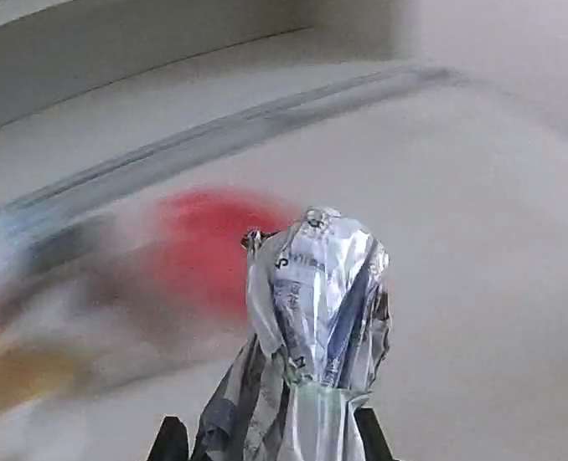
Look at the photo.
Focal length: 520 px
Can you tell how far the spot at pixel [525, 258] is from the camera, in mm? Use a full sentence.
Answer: The spot at pixel [525, 258] lies at roughly 269mm from the camera.
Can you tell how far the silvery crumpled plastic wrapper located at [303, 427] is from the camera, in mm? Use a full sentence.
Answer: The silvery crumpled plastic wrapper located at [303, 427] lies at roughly 93mm from the camera.
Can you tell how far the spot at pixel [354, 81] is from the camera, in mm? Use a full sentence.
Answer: The spot at pixel [354, 81] lies at roughly 450mm from the camera.
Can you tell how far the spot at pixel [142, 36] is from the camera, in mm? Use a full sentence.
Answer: The spot at pixel [142, 36] lies at roughly 478mm from the camera.
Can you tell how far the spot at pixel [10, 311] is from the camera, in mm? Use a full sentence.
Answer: The spot at pixel [10, 311] lies at roughly 206mm from the camera.
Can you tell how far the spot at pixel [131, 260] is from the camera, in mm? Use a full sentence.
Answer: The spot at pixel [131, 260] lies at roughly 232mm from the camera.
